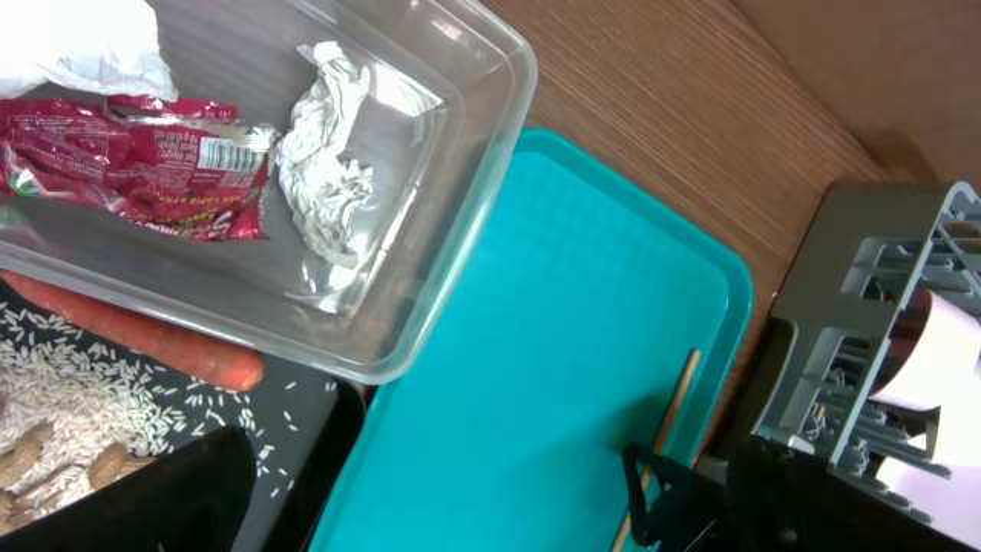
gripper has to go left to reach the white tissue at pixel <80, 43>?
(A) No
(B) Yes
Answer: B
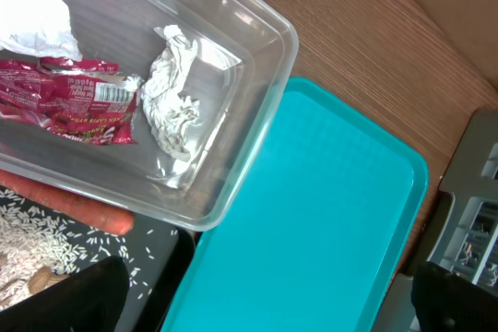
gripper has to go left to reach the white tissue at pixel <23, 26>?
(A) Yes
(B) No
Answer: A
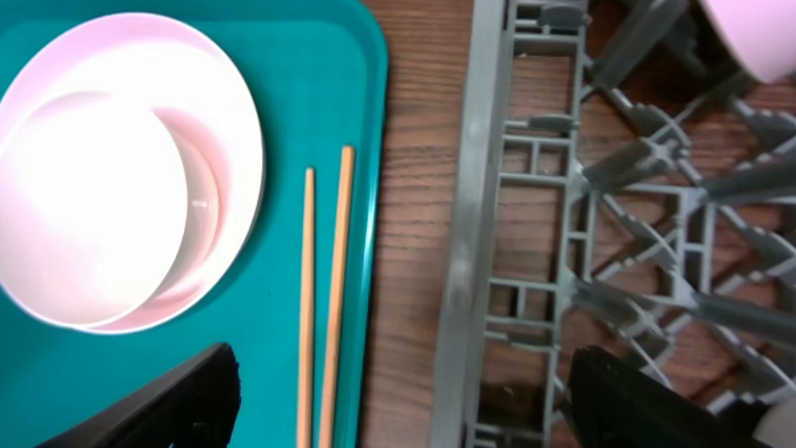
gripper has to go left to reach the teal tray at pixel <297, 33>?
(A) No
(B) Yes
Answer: B
